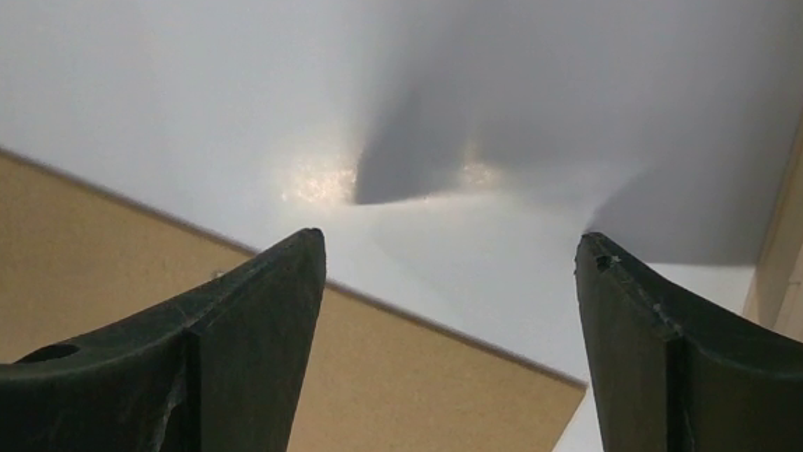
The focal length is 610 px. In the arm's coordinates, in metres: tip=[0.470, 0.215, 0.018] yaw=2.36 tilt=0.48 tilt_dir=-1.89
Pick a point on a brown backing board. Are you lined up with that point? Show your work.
Brown backing board: pixel (16, 259)
Spot straight below the gripper: (459, 224)
Gap right in the picture ≈ -0.151 m
Gap up in the picture ≈ -0.032 m
Picture right, in the arm's axes = (cos(yaw), sin(yaw)) = (cos(2.36), sin(2.36)) = (-0.710, 0.704)
Picture up, in the arm's axes = (-sin(yaw), cos(yaw)) = (-0.704, -0.710)
Move = gap right · picture right + gap up · picture up = -0.151 · (-0.710, 0.704) + (-0.032) · (-0.704, -0.710) = (0.130, -0.084) m
Goal = tip + move = (0.470, 0.215) + (0.130, -0.084) = (0.600, 0.131) m
Distance to move = √(0.130² + (-0.084)²) = 0.155 m
Lined up (within 0.02 m)? 0.155 ≥ 0.02, so no
